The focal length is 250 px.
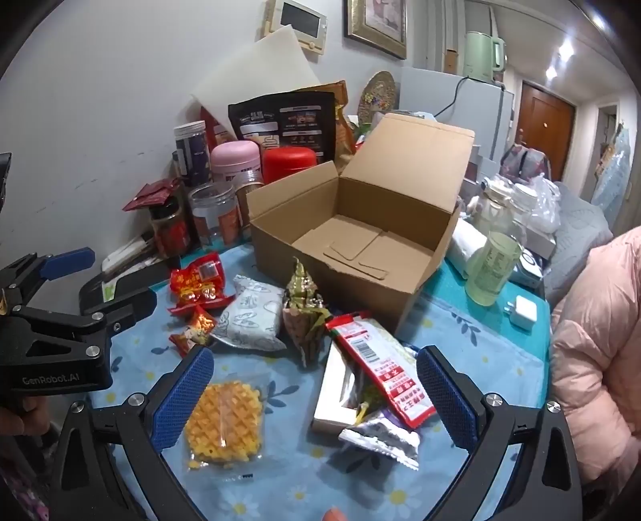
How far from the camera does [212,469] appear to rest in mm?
164

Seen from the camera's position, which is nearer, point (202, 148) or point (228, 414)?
point (228, 414)

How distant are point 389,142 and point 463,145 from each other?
0.165 metres

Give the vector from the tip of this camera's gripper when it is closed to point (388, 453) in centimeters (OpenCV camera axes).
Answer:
(5.2, 9.5, 1.0)

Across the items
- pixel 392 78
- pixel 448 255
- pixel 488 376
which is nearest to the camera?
pixel 488 376

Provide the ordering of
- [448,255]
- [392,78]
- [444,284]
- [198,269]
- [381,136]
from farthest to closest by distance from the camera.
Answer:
[392,78], [381,136], [448,255], [444,284], [198,269]

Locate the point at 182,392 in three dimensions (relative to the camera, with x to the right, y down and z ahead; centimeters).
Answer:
(-5.0, 4.5, 7.6)

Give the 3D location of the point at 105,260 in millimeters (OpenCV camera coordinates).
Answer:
(-440, -28, 378)

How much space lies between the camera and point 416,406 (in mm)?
169

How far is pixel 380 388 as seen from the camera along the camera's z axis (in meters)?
0.184

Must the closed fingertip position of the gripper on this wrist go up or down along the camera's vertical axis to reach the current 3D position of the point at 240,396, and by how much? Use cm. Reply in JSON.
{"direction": "down", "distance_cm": 8.2}

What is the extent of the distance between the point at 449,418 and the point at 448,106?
1.118 m

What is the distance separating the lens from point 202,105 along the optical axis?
0.398 metres

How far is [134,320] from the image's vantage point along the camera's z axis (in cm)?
10.7

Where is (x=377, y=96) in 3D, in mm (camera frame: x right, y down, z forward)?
(198, -562, 618)

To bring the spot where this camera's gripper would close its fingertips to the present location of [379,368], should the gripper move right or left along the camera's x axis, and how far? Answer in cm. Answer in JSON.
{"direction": "right", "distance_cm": 5.5}

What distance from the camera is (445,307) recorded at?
327 millimetres

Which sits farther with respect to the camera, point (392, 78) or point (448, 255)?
point (392, 78)

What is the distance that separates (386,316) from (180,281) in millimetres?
288

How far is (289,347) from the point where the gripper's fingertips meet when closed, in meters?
0.164

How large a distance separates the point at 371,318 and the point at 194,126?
40.5 centimetres

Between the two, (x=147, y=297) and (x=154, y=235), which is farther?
(x=154, y=235)

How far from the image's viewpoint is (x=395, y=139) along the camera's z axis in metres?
0.460

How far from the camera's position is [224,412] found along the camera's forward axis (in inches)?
7.65

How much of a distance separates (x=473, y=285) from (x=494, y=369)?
0.145 meters

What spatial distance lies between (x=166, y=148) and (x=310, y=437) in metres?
0.578

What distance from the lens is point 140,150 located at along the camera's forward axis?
370 mm
